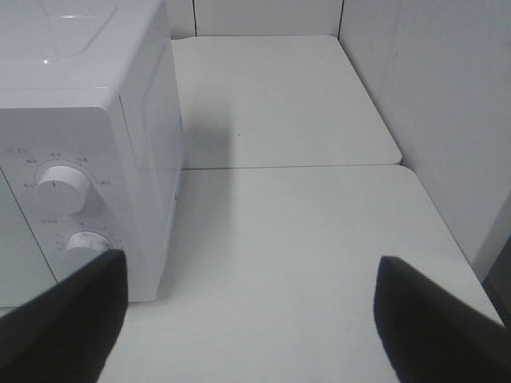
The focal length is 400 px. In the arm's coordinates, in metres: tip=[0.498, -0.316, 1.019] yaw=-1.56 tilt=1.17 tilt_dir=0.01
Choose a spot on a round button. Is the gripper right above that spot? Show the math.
Round button: pixel (62, 189)
Spot straight below the gripper: below the picture
Offset right in the picture ≈ -0.140 m
Offset up in the picture ≈ 0.148 m
Picture right, in the arm's axes = (cos(yaw), sin(yaw)) = (cos(-1.56), sin(-1.56)) = (0.011, -1.000)
Picture up, in the arm's axes = (-sin(yaw), cos(yaw)) = (1.000, 0.011)
Move = offset right × picture right + offset up × picture up = -0.140 × (0.011, -1.000) + 0.148 × (1.000, 0.011) = (0.146, 0.142) m
Target = tip + move = (0.498, -0.316) + (0.146, 0.142) = (0.644, -0.174) m
Distance to move = √(0.146² + 0.142²) = 0.204 m
Lined up (within 0.02 m)? 0.204 ≥ 0.02, so no
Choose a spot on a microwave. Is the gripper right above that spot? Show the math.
Microwave: pixel (91, 129)
Spot straight below the gripper: below the picture
Offset right in the picture ≈ -0.115 m
Offset up in the picture ≈ 0.169 m
Picture right, in the arm's axes = (cos(yaw), sin(yaw)) = (cos(-1.56), sin(-1.56)) = (0.011, -1.000)
Picture up, in the arm's axes = (-sin(yaw), cos(yaw)) = (1.000, 0.011)
Move = offset right × picture right + offset up × picture up = -0.115 × (0.011, -1.000) + 0.169 × (1.000, 0.011) = (0.168, 0.117) m
Target = tip + move = (0.498, -0.316) + (0.168, 0.117) = (0.666, -0.199) m
Distance to move = √(0.168² + 0.117²) = 0.205 m
Lined up (within 0.02 m)? 0.205 ≥ 0.02, so no
